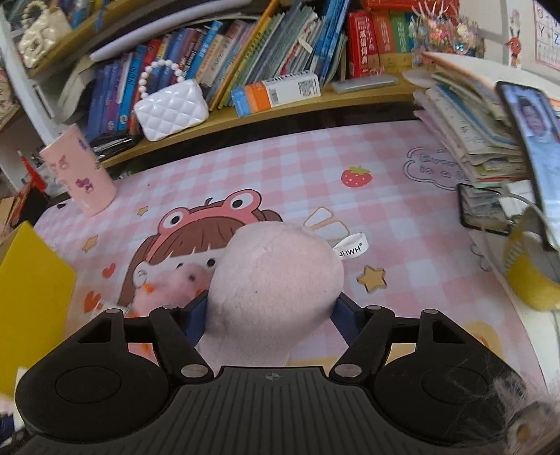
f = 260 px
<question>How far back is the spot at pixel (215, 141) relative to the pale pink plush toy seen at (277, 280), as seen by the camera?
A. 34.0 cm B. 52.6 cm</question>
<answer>A</answer>
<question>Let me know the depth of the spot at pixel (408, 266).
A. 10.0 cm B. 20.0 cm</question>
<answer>B</answer>
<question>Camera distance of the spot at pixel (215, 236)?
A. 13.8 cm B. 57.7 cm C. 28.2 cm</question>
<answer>C</answer>
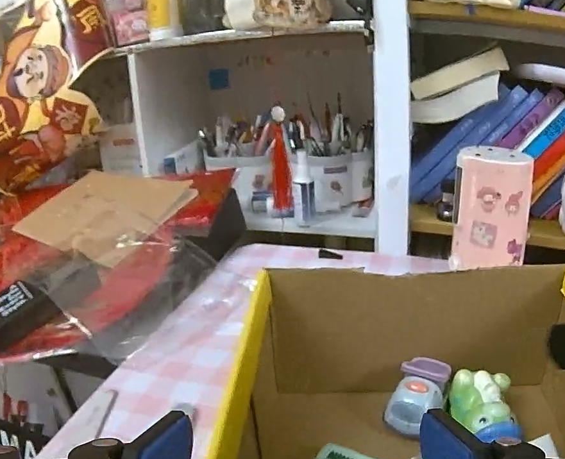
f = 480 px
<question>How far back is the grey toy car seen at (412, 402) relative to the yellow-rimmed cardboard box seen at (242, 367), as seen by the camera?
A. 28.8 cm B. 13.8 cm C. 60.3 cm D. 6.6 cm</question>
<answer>D</answer>
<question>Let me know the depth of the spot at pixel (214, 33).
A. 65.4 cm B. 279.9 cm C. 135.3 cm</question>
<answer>A</answer>
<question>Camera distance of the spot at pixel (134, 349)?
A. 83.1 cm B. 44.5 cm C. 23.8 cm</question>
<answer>B</answer>
